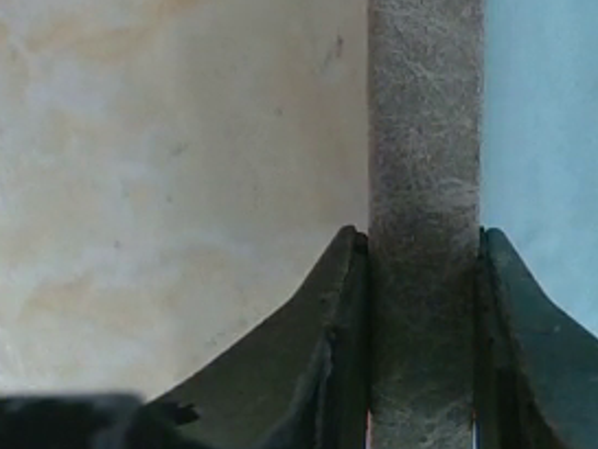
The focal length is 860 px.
How far from the camera would you say the spot at pixel 537,167 is?
=> 195 mm
From the camera's viewpoint, is the spot at pixel 204,211 closer in than the spot at pixel 583,187? Reply YES or NO.
=> NO
Between the spot at pixel 373,33 and the spot at pixel 167,213, how much farther out is the latter?
=> 114 mm
Where along the depth axis is the spot at pixel 533,185, counting from the camera?
=> 196 mm
Distance of the spot at pixel 432,412 from camera < 60 mm? Reply YES or NO.
=> NO
Length of the straight line joining the spot at pixel 373,33 and the spot at pixel 167,213?
=> 125 mm
